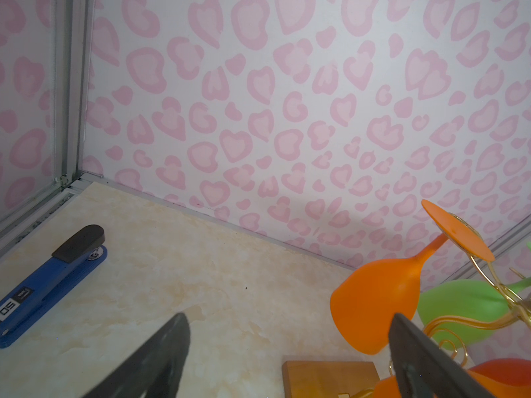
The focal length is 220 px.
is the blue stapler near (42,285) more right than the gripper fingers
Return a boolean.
False

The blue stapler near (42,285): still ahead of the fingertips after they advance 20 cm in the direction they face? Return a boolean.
False

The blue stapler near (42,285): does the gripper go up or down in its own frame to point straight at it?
Down

